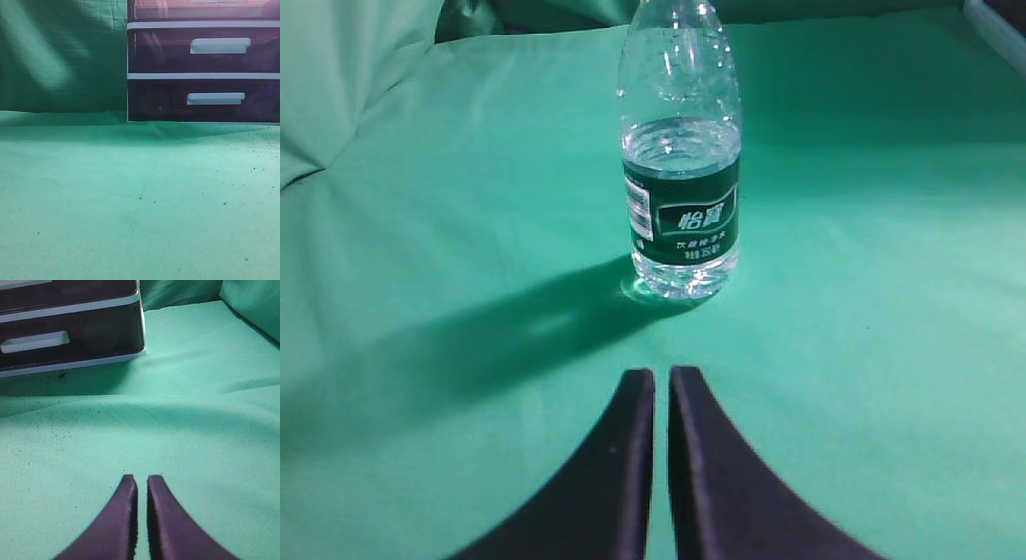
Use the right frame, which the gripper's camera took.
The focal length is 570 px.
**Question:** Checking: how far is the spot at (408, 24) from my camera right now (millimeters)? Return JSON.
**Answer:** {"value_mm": 567}

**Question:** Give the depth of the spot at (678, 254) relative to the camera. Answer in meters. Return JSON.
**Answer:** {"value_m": 0.290}

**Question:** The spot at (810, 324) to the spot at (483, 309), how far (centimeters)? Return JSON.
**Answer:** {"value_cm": 18.0}

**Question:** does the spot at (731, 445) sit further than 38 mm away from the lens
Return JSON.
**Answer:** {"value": true}

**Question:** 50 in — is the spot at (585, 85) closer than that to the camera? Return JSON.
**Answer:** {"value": true}

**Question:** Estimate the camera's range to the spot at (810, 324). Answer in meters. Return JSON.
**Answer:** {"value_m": 0.296}

